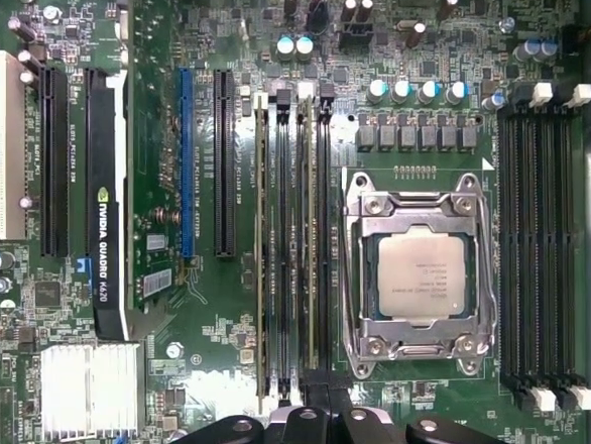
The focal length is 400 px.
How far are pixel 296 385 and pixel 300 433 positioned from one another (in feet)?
0.33

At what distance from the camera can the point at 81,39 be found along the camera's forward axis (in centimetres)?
19.9

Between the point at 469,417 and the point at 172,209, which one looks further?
the point at 469,417

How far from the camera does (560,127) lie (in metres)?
0.20

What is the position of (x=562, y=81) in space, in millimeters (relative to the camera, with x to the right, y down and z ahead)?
(140, -74, 209)

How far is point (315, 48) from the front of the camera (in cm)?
20.4

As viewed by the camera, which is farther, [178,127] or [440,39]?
[440,39]

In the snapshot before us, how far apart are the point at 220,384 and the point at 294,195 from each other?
10.1 centimetres

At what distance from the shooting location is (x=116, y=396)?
0.18 metres

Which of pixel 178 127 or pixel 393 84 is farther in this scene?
pixel 393 84

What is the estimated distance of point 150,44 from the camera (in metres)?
0.14

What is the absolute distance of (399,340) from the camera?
19.4 cm

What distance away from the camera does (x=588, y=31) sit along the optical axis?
0.640 ft

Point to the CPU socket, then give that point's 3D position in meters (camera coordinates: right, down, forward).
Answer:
[420, 274], at (0.061, 0.026, 0.194)

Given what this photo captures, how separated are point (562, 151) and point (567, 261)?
0.06m

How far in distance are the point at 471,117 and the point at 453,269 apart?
0.260 feet

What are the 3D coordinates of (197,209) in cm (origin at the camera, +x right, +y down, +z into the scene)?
(-4.8, -0.6, 19.8)

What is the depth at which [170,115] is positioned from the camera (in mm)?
169
